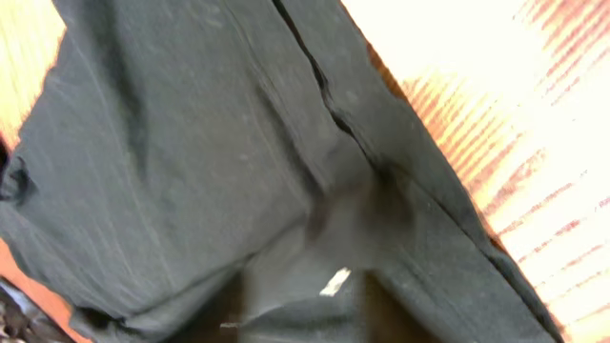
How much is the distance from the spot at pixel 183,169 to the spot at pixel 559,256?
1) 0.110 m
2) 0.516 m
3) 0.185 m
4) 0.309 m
3)
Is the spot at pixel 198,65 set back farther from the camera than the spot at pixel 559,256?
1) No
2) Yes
2)
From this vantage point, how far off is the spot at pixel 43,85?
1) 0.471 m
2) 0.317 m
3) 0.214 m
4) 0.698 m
3)
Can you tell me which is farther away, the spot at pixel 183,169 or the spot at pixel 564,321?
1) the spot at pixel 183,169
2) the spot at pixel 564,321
1)
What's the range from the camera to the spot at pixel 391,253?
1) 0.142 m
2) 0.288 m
1)
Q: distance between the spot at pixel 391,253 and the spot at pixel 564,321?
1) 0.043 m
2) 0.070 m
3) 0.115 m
2)
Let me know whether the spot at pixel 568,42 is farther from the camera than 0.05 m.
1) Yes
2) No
1)
